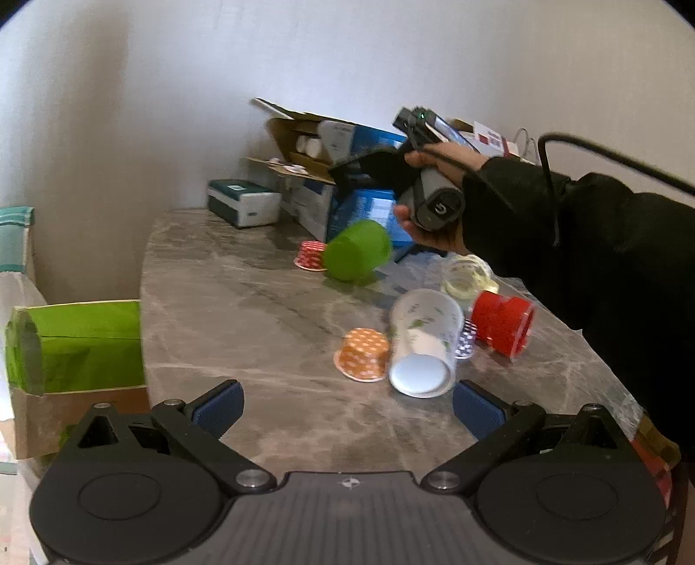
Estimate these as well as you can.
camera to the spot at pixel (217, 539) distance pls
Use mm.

Approx. 41 mm

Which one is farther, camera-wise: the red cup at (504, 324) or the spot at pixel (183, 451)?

The red cup at (504, 324)

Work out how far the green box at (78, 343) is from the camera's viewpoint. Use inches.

Approx. 10.1 in

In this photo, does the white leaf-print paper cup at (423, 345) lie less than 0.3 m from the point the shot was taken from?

Yes

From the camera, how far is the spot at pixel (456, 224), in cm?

Approx. 27.1 cm

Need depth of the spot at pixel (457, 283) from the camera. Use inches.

Approx. 16.3 in

